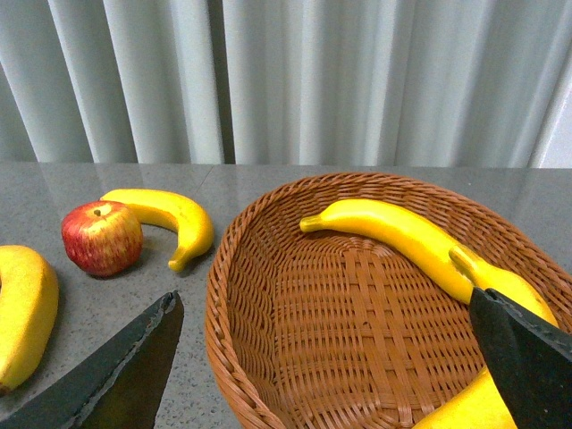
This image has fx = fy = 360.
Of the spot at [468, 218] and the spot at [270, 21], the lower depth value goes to the spot at [468, 218].
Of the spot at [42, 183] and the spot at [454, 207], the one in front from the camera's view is the spot at [454, 207].
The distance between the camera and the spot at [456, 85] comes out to 572 mm.
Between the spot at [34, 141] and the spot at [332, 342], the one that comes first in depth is the spot at [332, 342].
